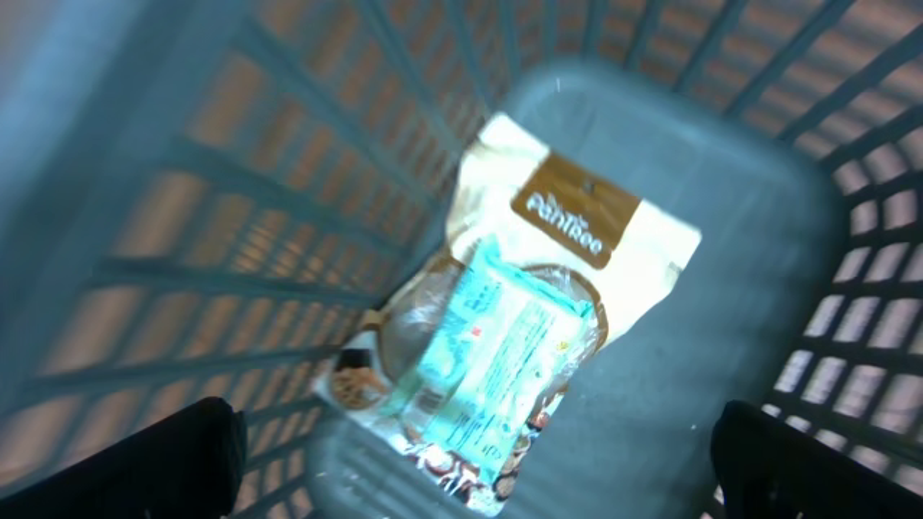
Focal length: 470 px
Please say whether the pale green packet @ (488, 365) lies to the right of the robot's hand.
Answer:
Yes
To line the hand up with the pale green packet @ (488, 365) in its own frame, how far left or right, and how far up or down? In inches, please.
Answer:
It's 0.6 inches right and 3.7 inches down.
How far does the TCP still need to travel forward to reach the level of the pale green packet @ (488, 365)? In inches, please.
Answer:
Close to 5.4 inches.
